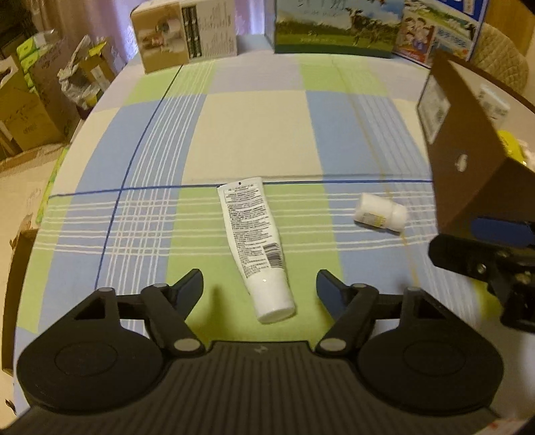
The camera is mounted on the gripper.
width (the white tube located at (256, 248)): 0.038 metres
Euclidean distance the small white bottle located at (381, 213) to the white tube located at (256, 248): 0.114 metres
